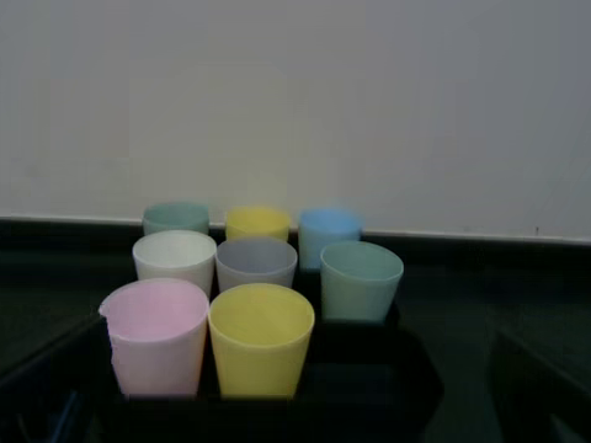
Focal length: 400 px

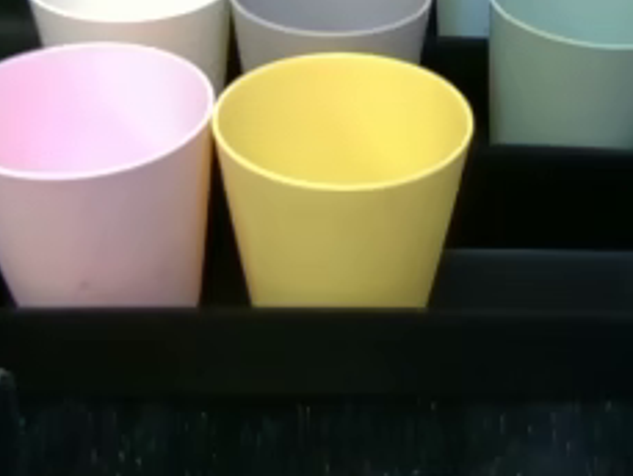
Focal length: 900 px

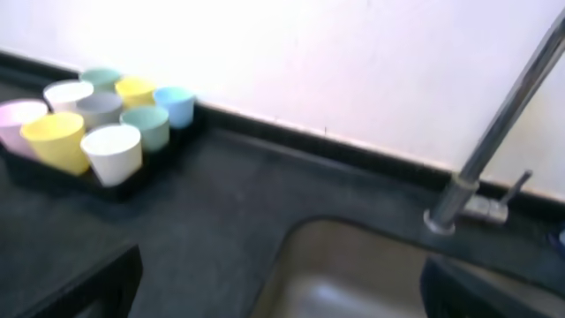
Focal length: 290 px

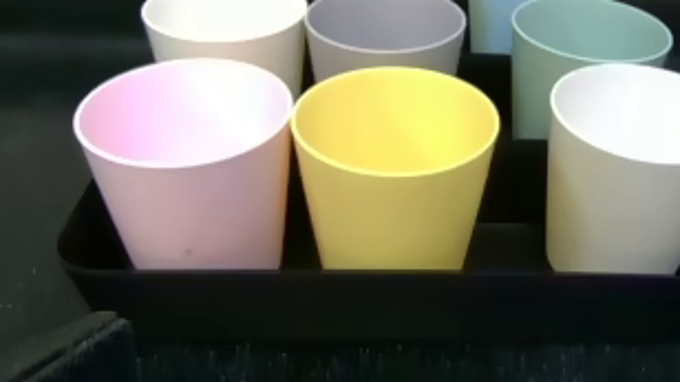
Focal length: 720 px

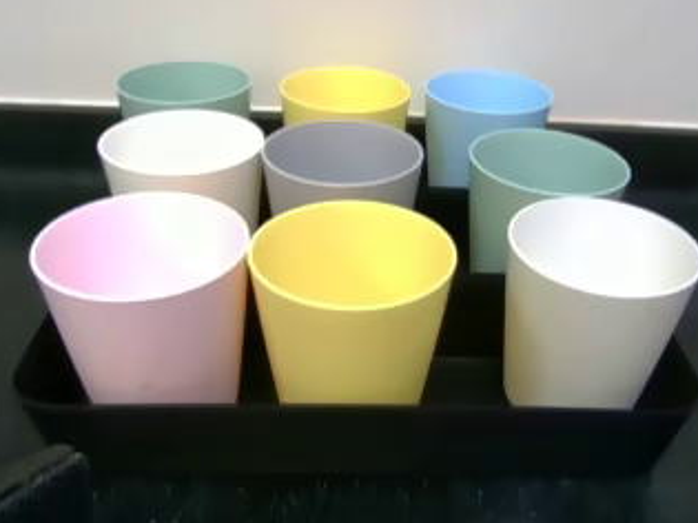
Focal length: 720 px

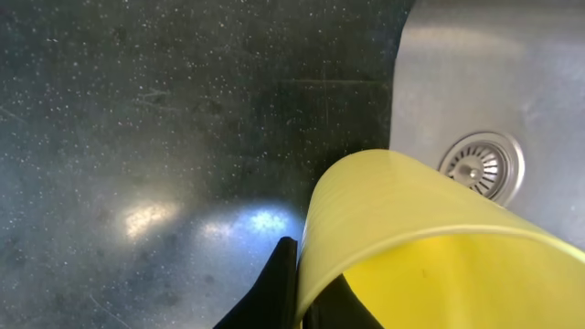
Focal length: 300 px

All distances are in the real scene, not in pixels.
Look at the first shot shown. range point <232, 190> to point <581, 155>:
46 cm.
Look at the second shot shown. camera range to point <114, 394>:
29 cm.
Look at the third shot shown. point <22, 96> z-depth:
65 cm.
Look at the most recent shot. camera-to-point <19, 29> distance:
12 cm.
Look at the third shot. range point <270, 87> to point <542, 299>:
53 cm.
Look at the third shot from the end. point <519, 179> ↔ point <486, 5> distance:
13 cm.
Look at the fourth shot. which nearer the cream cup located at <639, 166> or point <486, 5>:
The cream cup located at <639, 166>.
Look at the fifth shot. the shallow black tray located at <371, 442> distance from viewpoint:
27 cm.
